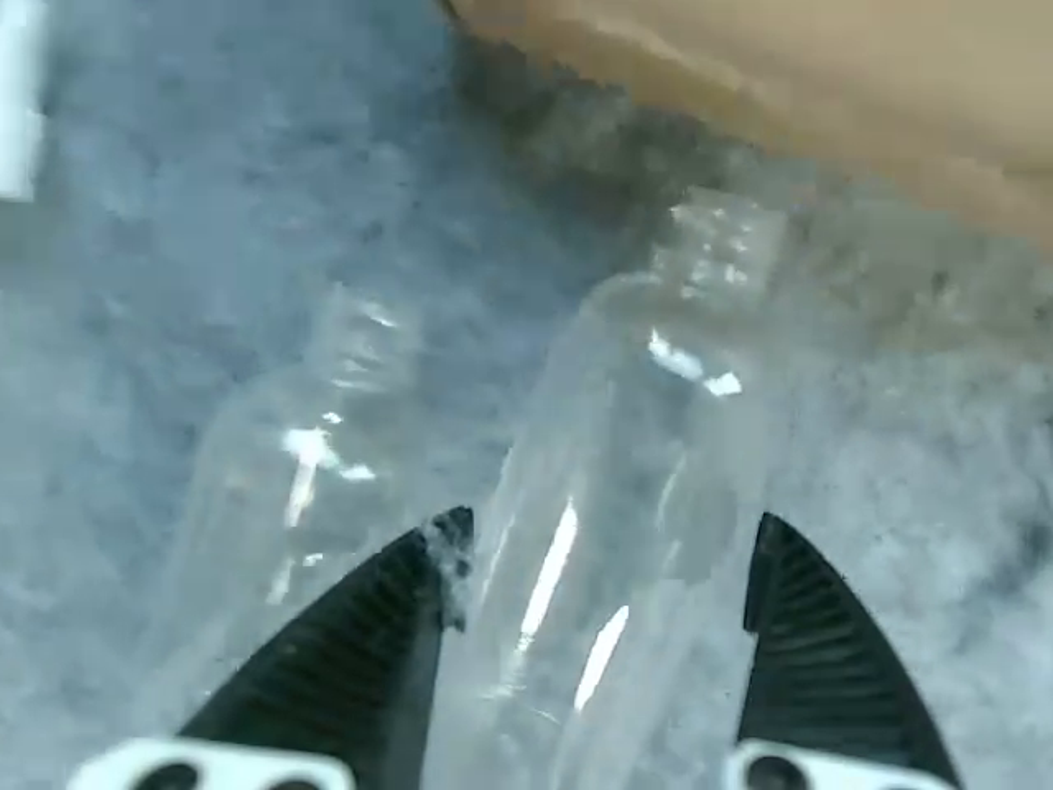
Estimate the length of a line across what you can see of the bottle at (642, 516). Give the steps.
Physical size ≈ 4.6 cm
Edges: (506, 458), (725, 551)
Size in the image = √((725 - 506)² + (551 - 458)²) = 238 px
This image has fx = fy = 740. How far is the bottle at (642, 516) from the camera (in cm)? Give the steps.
Depth = focal length × physical size / size in the image = 740 × 4.6 / 238 = 14.3 cm
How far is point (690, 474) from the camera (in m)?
0.139
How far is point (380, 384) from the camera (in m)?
0.151
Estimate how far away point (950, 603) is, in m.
0.148
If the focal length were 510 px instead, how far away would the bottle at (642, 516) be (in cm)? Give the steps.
Depth = focal length × physical size / size in the image = 510 × 4.6 / 238 = 9.9 cm
